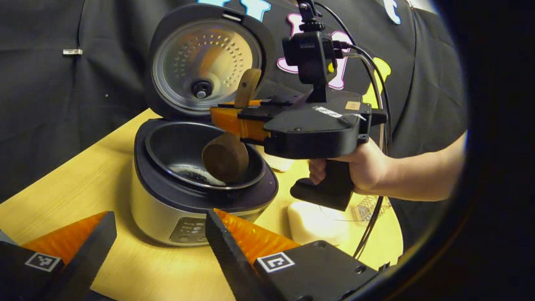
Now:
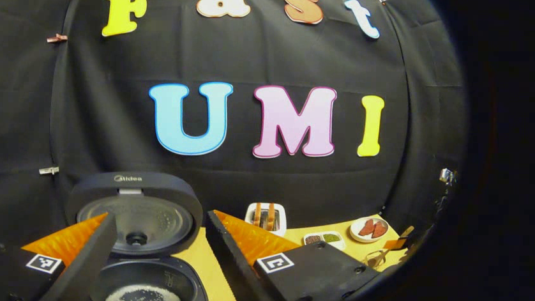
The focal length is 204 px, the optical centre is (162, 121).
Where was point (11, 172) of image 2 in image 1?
[35, 52]
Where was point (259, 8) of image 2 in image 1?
out of view
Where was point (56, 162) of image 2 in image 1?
[81, 45]
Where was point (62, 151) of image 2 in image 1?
[90, 35]
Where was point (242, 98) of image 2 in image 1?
[276, 18]
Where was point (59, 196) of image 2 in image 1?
[76, 80]
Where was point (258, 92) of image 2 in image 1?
[291, 16]
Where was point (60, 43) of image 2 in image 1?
out of view
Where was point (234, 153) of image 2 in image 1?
hidden
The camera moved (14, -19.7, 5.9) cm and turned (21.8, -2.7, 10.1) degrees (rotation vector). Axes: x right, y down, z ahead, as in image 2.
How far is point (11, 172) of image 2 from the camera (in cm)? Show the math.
Match in image 1: (35, 52)
Lens distortion: too large to triangulate
Estimated depth ≈ 65.5 cm
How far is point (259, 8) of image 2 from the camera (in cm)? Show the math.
Match in image 1: out of view, so can't triangulate
Estimated depth ≈ 68.1 cm
